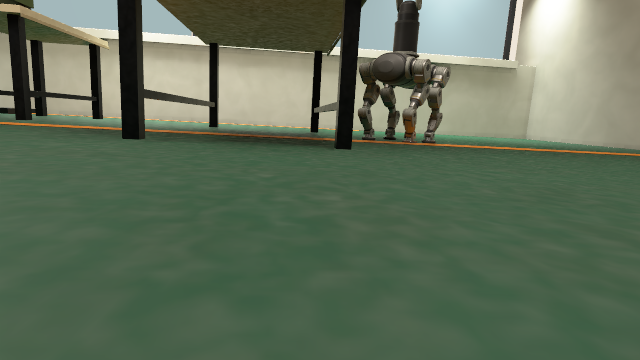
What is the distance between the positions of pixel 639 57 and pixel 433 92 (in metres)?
2.66

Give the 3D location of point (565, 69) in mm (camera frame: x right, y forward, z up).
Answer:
(3032, 4492, 1365)

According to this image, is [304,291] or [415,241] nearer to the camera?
[304,291]

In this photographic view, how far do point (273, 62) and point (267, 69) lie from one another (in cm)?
11.8

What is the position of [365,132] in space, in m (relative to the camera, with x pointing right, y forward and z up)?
(0.321, 2.564, 0.335)

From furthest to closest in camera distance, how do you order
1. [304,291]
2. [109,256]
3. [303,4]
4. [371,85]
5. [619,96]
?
[619,96]
[371,85]
[303,4]
[109,256]
[304,291]

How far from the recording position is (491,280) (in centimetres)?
32.0

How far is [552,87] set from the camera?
470.1 centimetres

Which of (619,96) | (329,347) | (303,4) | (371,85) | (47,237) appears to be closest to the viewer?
(329,347)

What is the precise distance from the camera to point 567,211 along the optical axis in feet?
2.02

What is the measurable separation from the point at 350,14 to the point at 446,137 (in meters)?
2.82

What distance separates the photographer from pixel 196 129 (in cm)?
271.7

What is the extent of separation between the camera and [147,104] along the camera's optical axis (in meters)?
4.65

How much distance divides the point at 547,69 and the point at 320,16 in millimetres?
4025

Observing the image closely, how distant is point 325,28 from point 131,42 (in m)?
1.34

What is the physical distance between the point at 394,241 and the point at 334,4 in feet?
5.95

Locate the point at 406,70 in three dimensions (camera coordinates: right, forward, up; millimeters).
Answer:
(539, 2267, 682)

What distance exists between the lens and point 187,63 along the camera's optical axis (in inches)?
181.39

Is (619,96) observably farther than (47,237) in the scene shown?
Yes

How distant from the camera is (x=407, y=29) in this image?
7.786 feet

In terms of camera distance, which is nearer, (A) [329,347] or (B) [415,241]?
(A) [329,347]

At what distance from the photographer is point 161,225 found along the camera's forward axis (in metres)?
0.42

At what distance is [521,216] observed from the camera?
56.2 cm
